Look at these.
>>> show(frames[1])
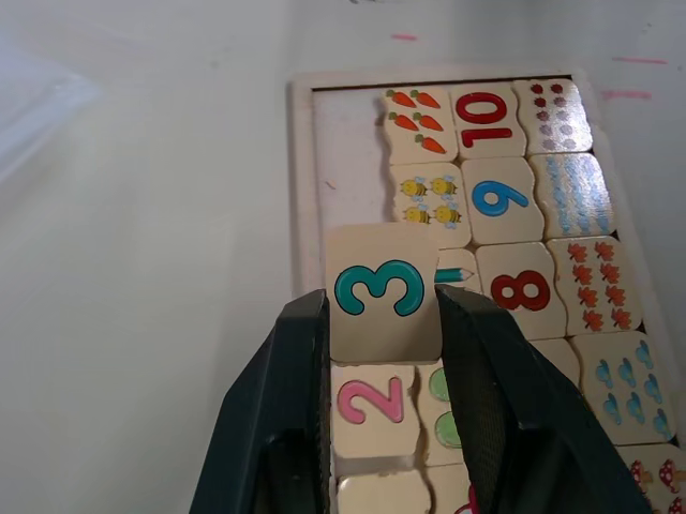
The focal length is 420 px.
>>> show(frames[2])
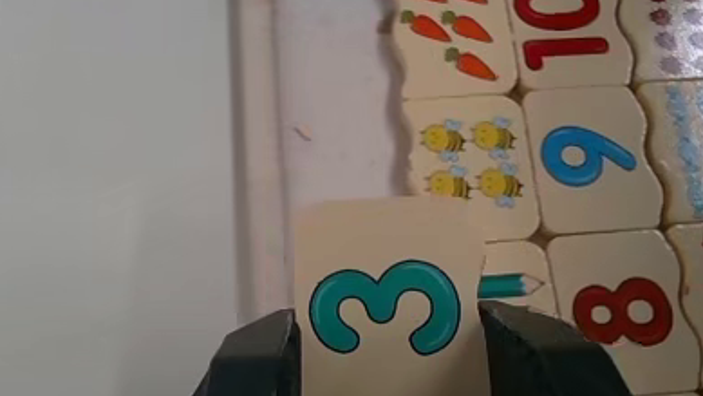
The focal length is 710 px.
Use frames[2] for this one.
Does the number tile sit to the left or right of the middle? Right
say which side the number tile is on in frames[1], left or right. Right
